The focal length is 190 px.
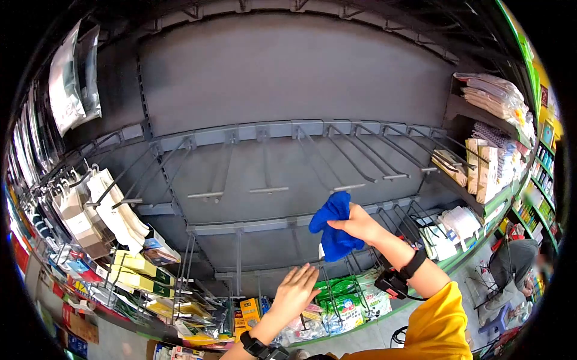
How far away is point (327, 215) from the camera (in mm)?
367

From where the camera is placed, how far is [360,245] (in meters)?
0.347

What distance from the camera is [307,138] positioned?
0.397 meters

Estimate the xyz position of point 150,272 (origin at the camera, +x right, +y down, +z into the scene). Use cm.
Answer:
(-37.2, 24.9, 35.6)

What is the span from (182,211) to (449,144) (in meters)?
0.897

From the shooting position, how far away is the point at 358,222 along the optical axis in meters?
0.309

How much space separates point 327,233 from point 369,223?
102mm

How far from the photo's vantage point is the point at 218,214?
1.667 feet

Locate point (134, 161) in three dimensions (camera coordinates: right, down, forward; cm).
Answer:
(-37.2, -4.9, 33.7)

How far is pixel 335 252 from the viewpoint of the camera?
13.93 inches

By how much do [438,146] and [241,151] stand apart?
0.604 meters

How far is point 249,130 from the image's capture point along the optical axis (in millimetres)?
363

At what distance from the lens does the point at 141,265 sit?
1.064ft

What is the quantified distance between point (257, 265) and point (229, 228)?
10.74 inches

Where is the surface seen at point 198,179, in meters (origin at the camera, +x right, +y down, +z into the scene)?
(-0.224, -0.003, 0.437)

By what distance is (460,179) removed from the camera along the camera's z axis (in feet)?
1.375
